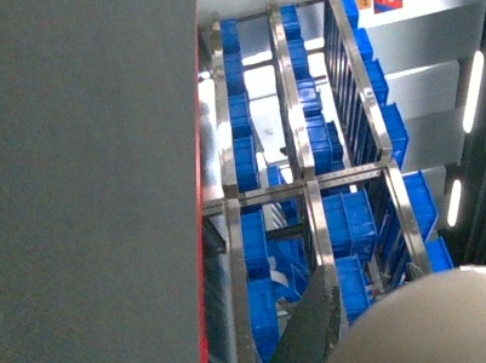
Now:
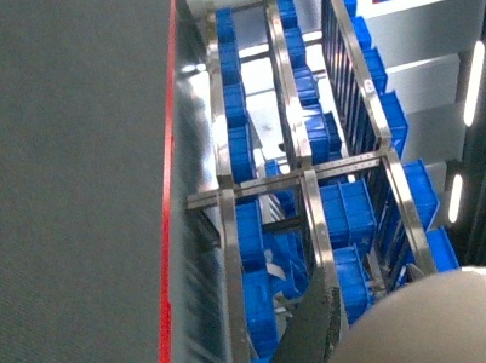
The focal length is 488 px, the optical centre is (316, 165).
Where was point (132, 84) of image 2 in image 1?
[172, 142]
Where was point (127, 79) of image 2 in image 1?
[168, 140]
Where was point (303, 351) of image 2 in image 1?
on the gripper
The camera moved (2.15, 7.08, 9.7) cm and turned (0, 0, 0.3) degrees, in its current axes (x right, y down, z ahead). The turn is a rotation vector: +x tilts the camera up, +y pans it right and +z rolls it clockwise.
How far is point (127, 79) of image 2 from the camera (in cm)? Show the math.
In image 1: (168, 140)
Lens distortion: small
Without the rotation = (168, 140) rotated by (0, 0, -0.3) degrees = (168, 141)
Disparity in y = 141 - 79 = 62 px
Pixels from centre = 141 - 165 = -24 px
Depth = (focal length * move down - pixels from centre * move ahead) / disparity = (488 * 7.08 - (-24) * 9.7) / 62 = (3455.04 - (-232.8)) / 62 = 3687.84 / 62 = 59.5 cm
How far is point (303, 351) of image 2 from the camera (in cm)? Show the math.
In image 1: it moves with the camera, so can't triangulate
Estimated depth ≈ 9.9 cm
